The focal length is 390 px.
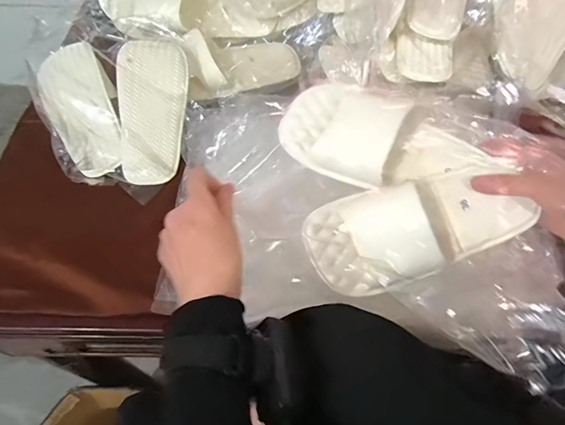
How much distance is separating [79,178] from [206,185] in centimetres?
27.4

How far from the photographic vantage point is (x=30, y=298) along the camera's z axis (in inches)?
17.36

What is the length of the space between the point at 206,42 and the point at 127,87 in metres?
0.156

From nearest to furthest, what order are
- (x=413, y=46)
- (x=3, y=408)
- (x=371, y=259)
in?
(x=371, y=259)
(x=413, y=46)
(x=3, y=408)

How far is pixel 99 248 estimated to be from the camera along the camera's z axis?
0.480m

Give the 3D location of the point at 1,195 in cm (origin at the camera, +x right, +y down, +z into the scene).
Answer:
(-37.5, -2.2, 52.0)

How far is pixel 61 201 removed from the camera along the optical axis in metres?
0.513

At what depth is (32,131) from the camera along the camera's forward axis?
589 mm

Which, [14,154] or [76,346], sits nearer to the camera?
[76,346]

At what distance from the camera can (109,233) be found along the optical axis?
49.4cm

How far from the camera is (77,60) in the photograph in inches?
23.00

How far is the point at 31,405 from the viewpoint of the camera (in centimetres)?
110.3

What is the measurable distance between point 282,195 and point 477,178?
21.8 cm

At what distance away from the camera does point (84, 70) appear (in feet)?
1.911

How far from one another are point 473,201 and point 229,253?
0.802ft

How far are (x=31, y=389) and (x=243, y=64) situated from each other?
1100mm

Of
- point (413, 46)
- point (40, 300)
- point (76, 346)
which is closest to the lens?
point (40, 300)

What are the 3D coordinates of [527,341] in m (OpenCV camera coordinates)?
(0.187, 0.099, 0.296)

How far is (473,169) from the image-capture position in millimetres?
391

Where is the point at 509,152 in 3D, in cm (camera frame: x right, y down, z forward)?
(22.5, -6.0, 38.5)

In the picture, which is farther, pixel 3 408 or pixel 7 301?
pixel 3 408

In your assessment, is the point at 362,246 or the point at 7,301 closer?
the point at 362,246

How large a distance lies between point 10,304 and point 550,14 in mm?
834
